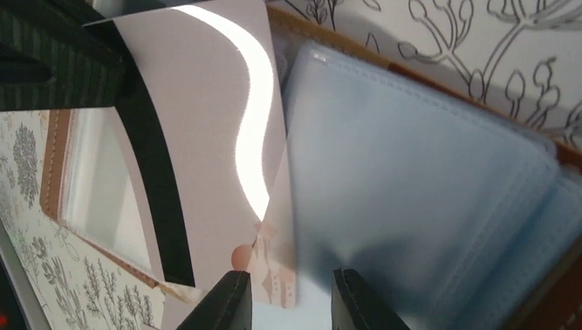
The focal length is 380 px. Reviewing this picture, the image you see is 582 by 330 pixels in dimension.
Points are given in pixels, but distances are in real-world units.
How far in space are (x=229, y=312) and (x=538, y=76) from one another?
0.074 m

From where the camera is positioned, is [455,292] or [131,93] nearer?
[455,292]

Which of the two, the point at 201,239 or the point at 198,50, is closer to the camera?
the point at 198,50

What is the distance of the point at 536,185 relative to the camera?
0.068m

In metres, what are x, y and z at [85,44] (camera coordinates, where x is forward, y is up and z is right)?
(0.085, 0.028, -0.048)

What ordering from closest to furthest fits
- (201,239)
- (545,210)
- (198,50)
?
(545,210), (198,50), (201,239)

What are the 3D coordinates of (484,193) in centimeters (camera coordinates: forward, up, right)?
(7.3, -0.6, 3.8)

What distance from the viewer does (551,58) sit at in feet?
0.228

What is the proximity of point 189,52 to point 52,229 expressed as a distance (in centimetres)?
22.6

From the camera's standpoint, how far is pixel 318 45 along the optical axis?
90 millimetres

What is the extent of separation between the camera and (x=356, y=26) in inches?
3.70

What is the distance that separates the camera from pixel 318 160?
0.094 meters

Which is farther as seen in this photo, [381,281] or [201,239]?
[201,239]

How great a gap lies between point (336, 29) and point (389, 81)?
2.6 centimetres

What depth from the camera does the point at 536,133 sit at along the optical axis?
0.233 ft

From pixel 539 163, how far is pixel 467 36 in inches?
1.18

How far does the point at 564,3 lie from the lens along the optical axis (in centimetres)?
6.7

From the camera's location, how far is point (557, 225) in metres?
0.067

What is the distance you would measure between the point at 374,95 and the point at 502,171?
30 millimetres

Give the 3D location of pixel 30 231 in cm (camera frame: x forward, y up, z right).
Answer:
(28.9, -5.2, -20.2)

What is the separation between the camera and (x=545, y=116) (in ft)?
0.233

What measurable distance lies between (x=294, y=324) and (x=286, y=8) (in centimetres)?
9.2

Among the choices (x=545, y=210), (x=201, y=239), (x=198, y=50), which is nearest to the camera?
(x=545, y=210)
